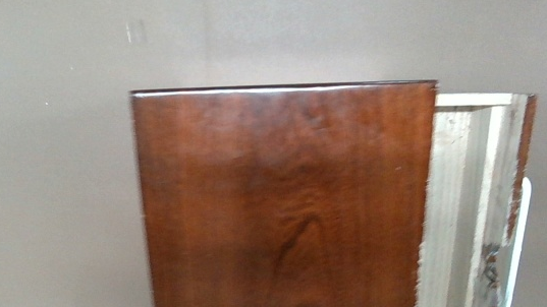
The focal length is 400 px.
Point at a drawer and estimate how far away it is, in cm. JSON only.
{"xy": [448, 253], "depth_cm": 44.1}
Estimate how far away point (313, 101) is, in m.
0.328
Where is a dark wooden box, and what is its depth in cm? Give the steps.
Location: (280, 253)
Edge pixels: (148, 257), (418, 248)
Size in pixels = sqrt((418 - 148)**2 + (257 - 248)**2) = 270 px
Actual size ~ 25.0 cm
Depth = focal length * actual size / size in pixels = 400 * 25.0 / 270 = 37.0 cm
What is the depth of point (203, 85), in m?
0.534
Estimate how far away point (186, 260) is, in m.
0.376
